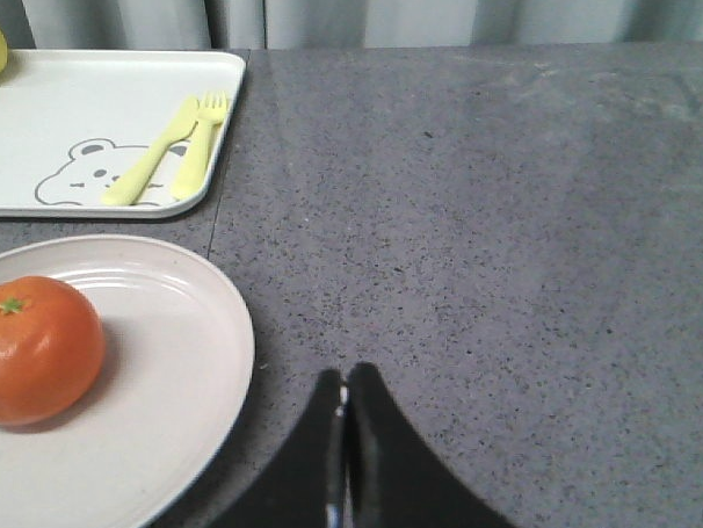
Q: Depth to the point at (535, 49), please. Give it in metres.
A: 0.624 metres
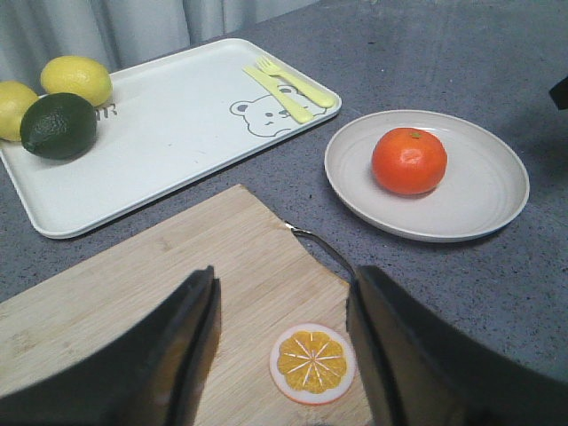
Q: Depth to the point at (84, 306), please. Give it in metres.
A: 0.339 metres
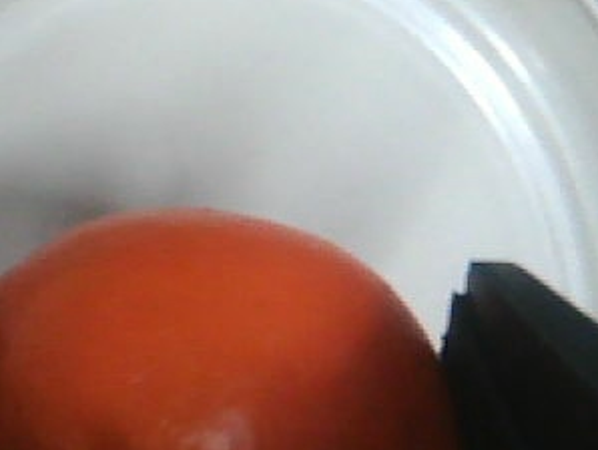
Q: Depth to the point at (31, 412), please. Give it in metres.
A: 0.099 metres
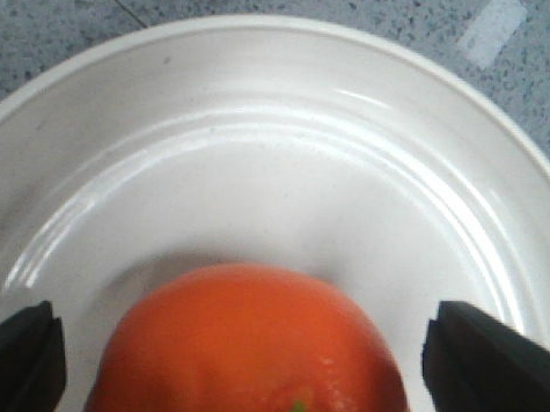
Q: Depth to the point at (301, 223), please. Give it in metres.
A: 0.169 metres
